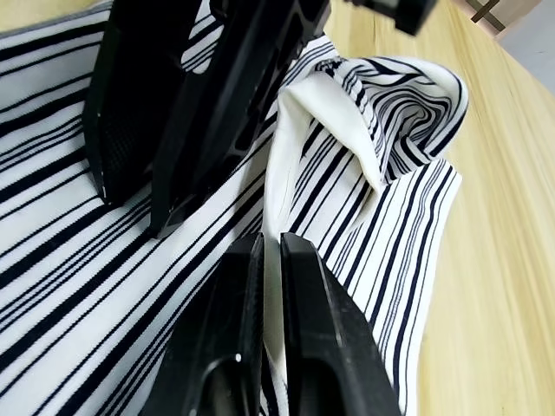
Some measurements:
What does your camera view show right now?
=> Black gripper fingers are at a crumpled white cloth with dark stripes, which lies on a light wooden surface, with one pair of fingertips pinching a fold of the fabric.
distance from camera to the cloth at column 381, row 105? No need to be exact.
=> Approximately 16cm
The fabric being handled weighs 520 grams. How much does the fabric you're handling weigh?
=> The fabric weighs 520 grams.
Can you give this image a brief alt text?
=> Black robot grippers handling a striped cloth on a light wood surface.
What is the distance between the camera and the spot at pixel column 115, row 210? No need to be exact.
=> Approximately 9cm
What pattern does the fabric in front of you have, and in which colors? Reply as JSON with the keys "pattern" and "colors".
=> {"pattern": "stripes", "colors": ["white", "black"]}
